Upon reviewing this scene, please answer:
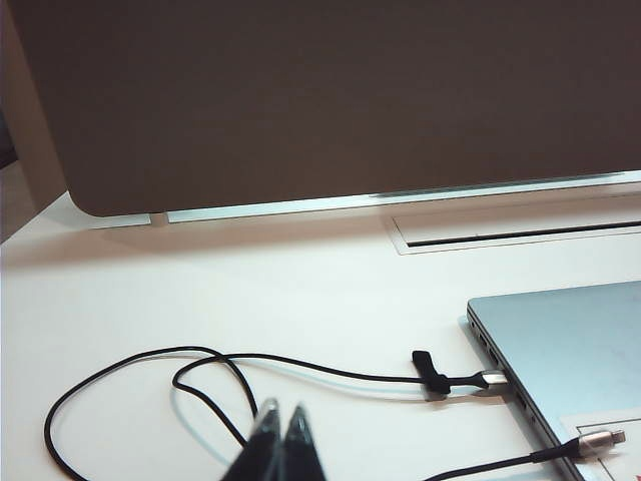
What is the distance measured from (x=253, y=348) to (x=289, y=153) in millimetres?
300

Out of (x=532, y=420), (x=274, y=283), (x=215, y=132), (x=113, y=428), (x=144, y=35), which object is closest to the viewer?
(x=532, y=420)

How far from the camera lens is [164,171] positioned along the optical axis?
599 millimetres

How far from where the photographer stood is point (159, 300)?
0.460m

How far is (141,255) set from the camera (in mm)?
556

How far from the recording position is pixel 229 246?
56.4cm

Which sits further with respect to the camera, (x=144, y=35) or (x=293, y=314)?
(x=144, y=35)

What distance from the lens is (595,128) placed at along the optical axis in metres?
0.612

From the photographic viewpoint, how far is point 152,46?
52.2 cm

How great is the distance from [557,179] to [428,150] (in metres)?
0.221

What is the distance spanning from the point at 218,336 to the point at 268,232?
216 millimetres

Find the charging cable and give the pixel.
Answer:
[128,360]

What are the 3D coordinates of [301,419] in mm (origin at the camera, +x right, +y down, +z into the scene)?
(-18, 119, 304)

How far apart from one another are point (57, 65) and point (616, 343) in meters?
0.618

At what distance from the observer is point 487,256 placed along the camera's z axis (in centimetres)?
49.7

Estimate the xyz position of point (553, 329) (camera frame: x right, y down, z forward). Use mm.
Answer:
(170, 66, 347)

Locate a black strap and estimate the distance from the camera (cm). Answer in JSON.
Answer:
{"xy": [471, 381], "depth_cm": 31.3}

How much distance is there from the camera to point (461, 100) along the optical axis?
1.901 feet

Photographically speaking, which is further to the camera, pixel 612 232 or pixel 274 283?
pixel 612 232
